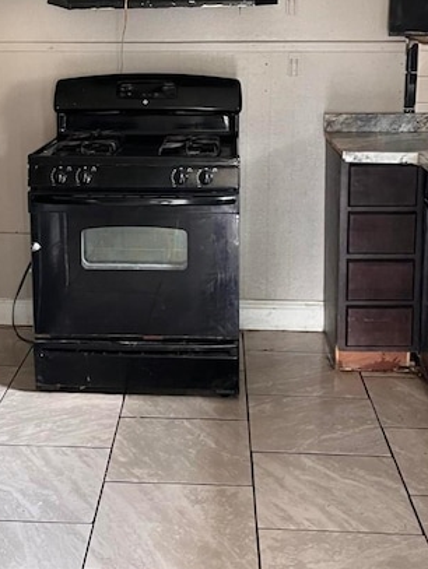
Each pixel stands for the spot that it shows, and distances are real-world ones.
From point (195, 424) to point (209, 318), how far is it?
1.23ft

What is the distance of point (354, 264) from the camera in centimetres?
326

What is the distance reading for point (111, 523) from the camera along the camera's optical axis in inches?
96.9

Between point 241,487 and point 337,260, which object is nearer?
point 241,487

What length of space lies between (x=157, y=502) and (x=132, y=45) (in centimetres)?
184

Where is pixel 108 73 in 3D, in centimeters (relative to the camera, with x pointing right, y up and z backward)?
(-43, 87, -352)

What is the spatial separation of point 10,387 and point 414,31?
206 centimetres

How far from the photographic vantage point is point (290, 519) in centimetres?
251

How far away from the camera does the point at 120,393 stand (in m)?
3.26

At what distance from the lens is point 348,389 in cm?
330

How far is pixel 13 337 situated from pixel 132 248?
2.99 ft

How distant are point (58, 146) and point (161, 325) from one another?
0.79 metres

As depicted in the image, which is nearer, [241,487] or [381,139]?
[241,487]

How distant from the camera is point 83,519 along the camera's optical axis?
2478 mm

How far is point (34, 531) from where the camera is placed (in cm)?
241

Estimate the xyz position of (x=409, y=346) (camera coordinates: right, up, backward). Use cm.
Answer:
(72, -22, -339)

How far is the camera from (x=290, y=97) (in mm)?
3559

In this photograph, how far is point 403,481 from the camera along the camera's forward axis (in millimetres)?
2697

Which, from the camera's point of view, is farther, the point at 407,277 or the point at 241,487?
the point at 407,277

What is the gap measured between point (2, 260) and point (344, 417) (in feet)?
5.28

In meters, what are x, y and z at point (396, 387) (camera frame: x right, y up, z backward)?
(0.65, -0.36, -3.31)
